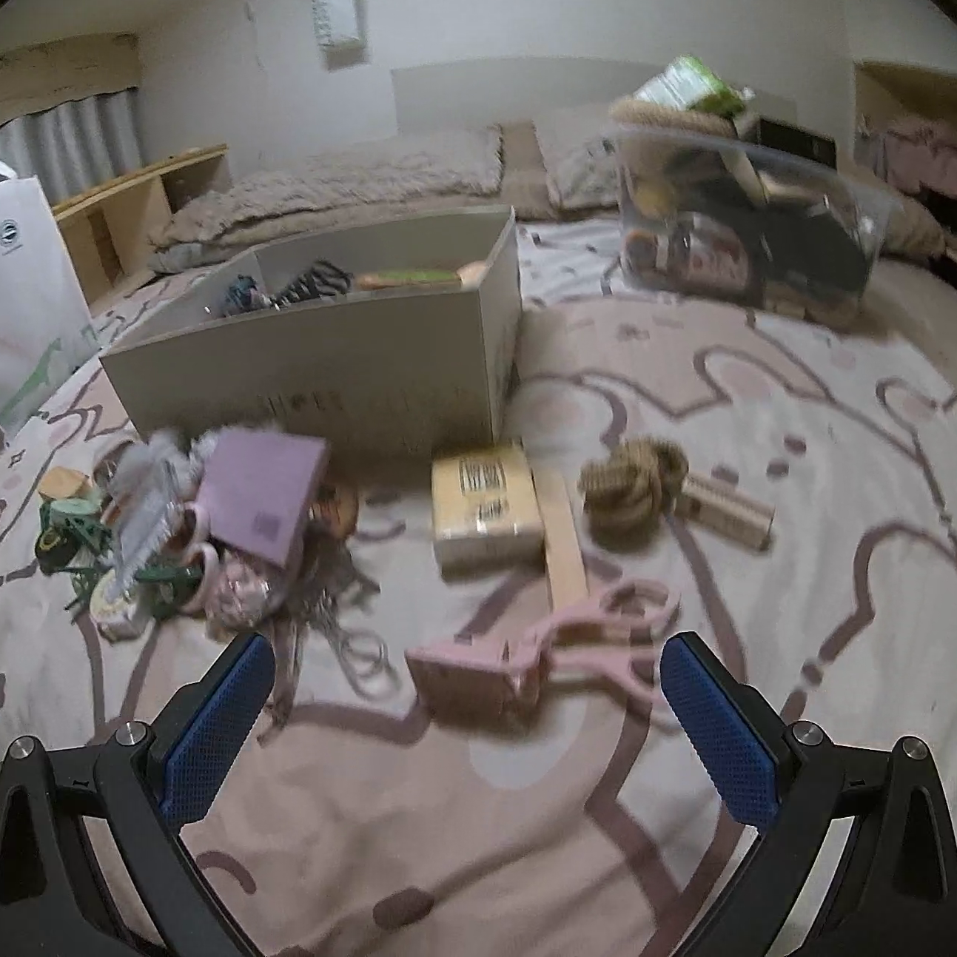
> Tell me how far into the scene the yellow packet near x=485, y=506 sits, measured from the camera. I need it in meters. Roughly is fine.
Somewhere near 0.23 meters.
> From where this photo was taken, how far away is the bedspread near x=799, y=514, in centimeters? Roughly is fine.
23 centimeters.
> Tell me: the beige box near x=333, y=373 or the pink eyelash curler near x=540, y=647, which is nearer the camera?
Closer: the pink eyelash curler
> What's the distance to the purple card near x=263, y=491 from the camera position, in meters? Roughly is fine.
Looks like 0.22 meters.
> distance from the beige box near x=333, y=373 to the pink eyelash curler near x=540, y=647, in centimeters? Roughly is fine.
Approximately 19 centimeters.
